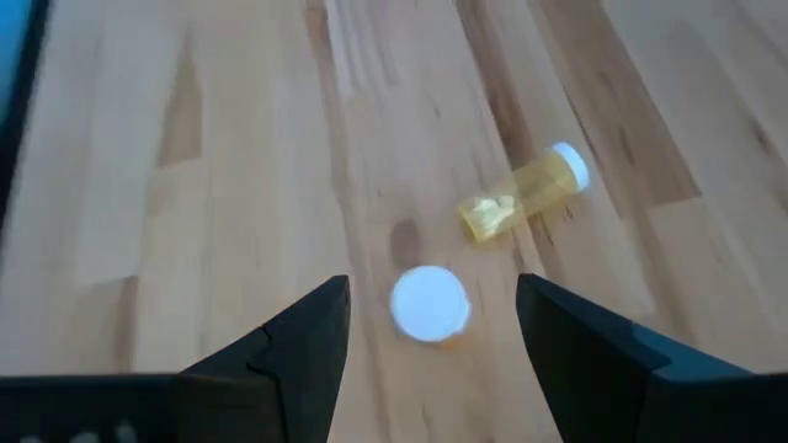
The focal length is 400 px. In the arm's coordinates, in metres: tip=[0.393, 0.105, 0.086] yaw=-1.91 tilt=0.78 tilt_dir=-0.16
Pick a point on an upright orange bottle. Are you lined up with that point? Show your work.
Upright orange bottle: at (430, 303)
Going straight down, the gripper lands at: (448, 311)
Error right in the picture: about -0.006 m
Error up in the picture: about 0.003 m
Picture right, in the arm's axes = (cos(yaw), sin(yaw)) = (cos(-1.91), sin(-1.91)) = (-0.333, -0.943)
Picture up, in the arm's axes = (-sin(yaw), cos(yaw)) = (0.943, -0.333)
Move = error right * picture right + error up * picture up = -0.006 * (-0.333, -0.943) + 0.003 * (0.943, -0.333) = (0.005, 0.005) m
Target = tip + move = (0.393, 0.105) + (0.005, 0.005) = (0.398, 0.110) m
Length of the move = sqrt(0.005^2 + 0.005^2) = 0.007 m
Lined up (within 0.02 m)? 0.007 < 0.02, so yes
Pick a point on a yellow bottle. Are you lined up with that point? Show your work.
Yellow bottle: at (521, 195)
Going straight down, the gripper lands at: (448, 311)
Error right in the picture: about 0.037 m
Error up in the picture: about 0.070 m
Picture right, in the arm's axes = (cos(yaw), sin(yaw)) = (cos(-1.91), sin(-1.91)) = (-0.333, -0.943)
Picture up, in the arm's axes = (-sin(yaw), cos(yaw)) = (0.943, -0.333)
Move = error right * picture right + error up * picture up = 0.037 * (-0.333, -0.943) + 0.070 * (0.943, -0.333) = (0.054, -0.058) m
Target = tip + move = (0.393, 0.105) + (0.054, -0.058) = (0.447, 0.047) m
Length of the move = sqrt(0.054^2 + (-0.058)^2) = 0.079 m
Lined up (within 0.02 m)? 0.079 >= 0.02, so no
